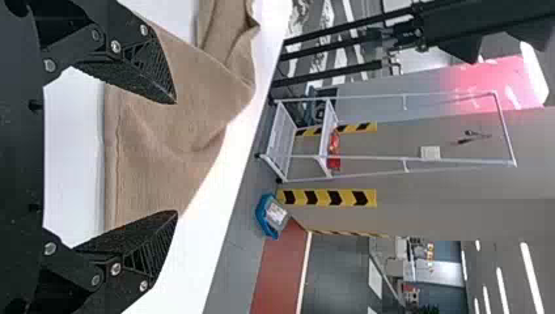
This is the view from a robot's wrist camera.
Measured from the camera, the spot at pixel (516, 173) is 66.6 in away.
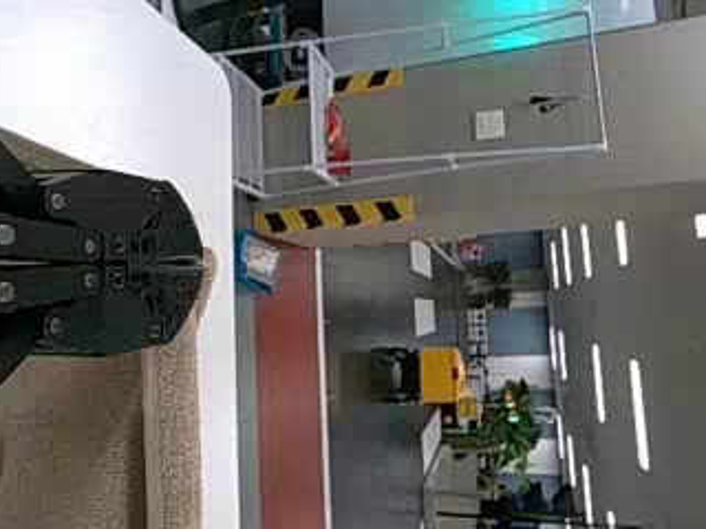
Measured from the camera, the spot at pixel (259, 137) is 92.4 in away.
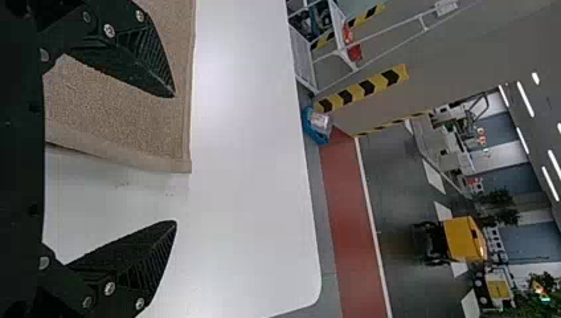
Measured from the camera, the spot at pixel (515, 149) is 453.7 in away.
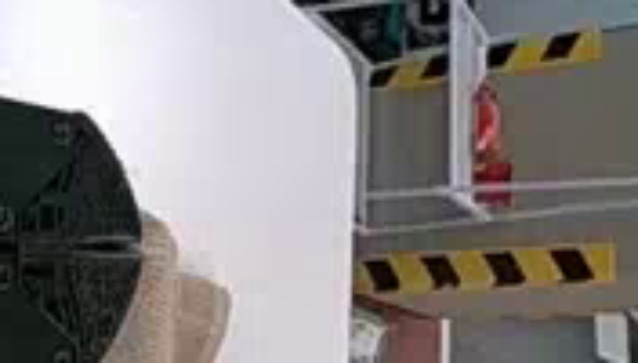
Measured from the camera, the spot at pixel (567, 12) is 89.4 in away.
